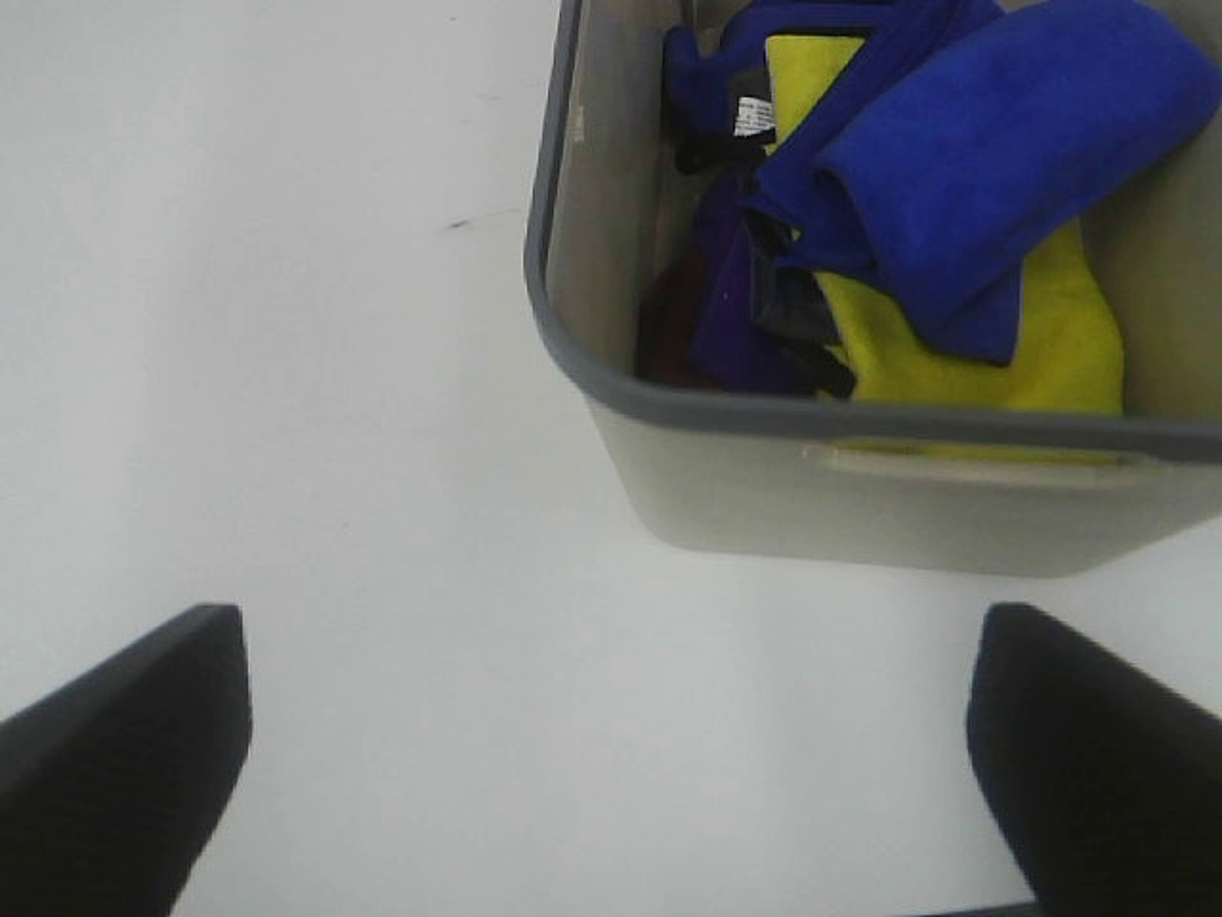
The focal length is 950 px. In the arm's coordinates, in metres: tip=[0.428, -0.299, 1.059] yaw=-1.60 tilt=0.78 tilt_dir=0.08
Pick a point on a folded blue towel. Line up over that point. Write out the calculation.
Folded blue towel: at (974, 134)
Spot straight below the gripper: (677, 791)
Error right in the picture ≈ 0.123 m
Error up in the picture ≈ 0.226 m
Picture right, in the arm's axes = (cos(yaw), sin(yaw)) = (cos(-1.60), sin(-1.60)) = (-0.029, -1.000)
Picture up, in the arm's axes = (-sin(yaw), cos(yaw)) = (1.000, -0.029)
Move = error right × picture right + error up × picture up = 0.123 × (-0.029, -1.000) + 0.226 × (1.000, -0.029) = (0.222, -0.130) m
Goal = tip + move = (0.428, -0.299) + (0.222, -0.130) = (0.650, -0.429) m
Distance to move = √(0.222² + (-0.130)²) = 0.257 m
Lined up before moving (within 0.02 m)? 0.257 ≥ 0.02, so no
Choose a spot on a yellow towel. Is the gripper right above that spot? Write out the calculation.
Yellow towel: at (1068, 341)
Spot straight below the gripper: (677, 791)
Error right in the picture ≈ 0.165 m
Error up in the picture ≈ 0.166 m
Picture right, in the arm's axes = (cos(yaw), sin(yaw)) = (cos(-1.60), sin(-1.60)) = (-0.029, -1.000)
Picture up, in the arm's axes = (-sin(yaw), cos(yaw)) = (1.000, -0.029)
Move = error right × picture right + error up × picture up = 0.165 × (-0.029, -1.000) + 0.166 × (1.000, -0.029) = (0.161, -0.170) m
Goal = tip + move = (0.428, -0.299) + (0.161, -0.170) = (0.589, -0.469) m
Distance to move = √(0.161² + (-0.170)²) = 0.234 m
Lined up (within 0.02 m)? 0.234 ≥ 0.02, so no
